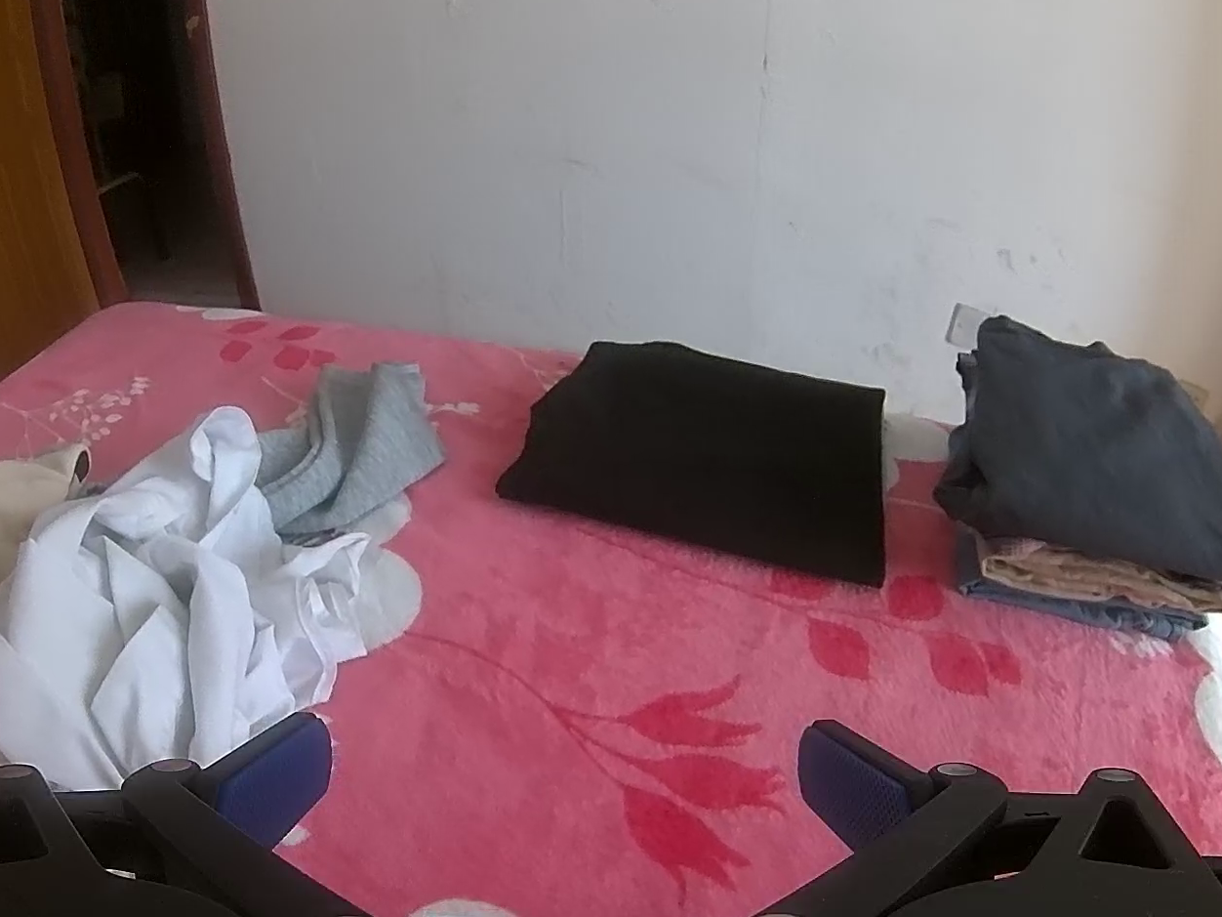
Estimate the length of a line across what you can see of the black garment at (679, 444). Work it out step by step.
Actual size: about 28.8 cm
Edges: (532, 411), (882, 490)
Apparent size = sqrt((882 - 532)^2 + (490 - 411)^2) = 359 px
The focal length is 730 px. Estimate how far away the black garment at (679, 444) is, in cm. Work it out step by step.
Distance = focal length * actual size / apparent size = 730 * 28.8 / 359 = 58.6 cm
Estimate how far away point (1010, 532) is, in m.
0.42
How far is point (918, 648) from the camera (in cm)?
44.5
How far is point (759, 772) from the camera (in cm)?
38.7
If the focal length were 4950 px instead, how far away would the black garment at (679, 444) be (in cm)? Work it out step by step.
Distance = focal length * actual size / apparent size = 4950 * 28.8 / 359 = 397.1 cm
